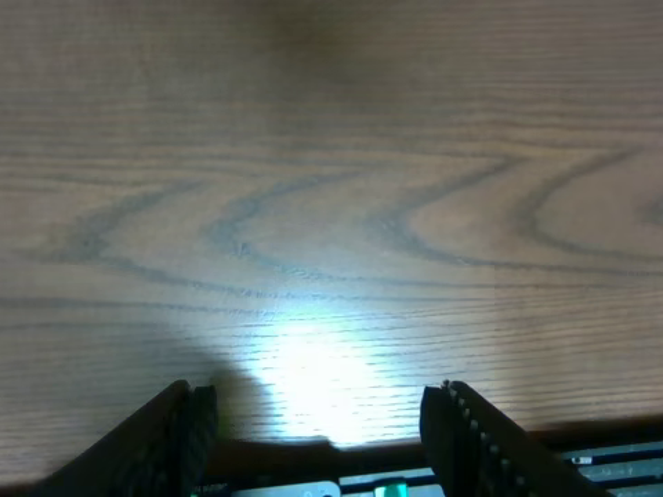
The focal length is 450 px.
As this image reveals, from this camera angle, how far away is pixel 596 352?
33.3 cm

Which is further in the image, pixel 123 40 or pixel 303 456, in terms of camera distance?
pixel 303 456

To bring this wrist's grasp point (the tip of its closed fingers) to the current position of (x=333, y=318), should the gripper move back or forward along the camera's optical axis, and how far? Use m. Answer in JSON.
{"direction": "forward", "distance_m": 0.217}

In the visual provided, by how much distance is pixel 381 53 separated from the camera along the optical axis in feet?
0.96

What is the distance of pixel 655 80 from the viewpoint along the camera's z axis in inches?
12.24

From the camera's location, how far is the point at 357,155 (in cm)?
29.9

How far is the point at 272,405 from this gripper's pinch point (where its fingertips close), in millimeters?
237

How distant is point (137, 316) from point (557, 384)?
0.30m

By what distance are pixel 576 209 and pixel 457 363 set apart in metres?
0.14

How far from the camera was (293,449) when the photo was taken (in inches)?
12.65

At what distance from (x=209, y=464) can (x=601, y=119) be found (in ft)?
1.20

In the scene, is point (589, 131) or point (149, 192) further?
point (589, 131)

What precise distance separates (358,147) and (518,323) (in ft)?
0.56

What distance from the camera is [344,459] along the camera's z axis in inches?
12.81

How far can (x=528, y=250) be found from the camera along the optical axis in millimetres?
318

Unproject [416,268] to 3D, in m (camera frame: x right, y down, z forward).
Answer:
(0.059, 0.014, 0.313)

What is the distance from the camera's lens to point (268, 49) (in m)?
0.29

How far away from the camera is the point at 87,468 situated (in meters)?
0.06

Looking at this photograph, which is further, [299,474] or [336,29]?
[299,474]

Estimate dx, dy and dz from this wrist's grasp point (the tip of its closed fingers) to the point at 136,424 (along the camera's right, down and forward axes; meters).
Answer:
(-0.028, -0.005, -0.024)

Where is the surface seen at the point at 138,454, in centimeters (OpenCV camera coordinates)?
(-2.9, 3.1, 6.7)

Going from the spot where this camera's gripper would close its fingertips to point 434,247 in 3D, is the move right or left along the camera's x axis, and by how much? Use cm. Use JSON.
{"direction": "right", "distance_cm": 7.4}

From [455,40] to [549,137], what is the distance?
9.2 centimetres

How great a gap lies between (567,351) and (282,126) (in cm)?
25.9

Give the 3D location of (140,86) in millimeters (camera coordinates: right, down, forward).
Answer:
(-122, -103, 282)
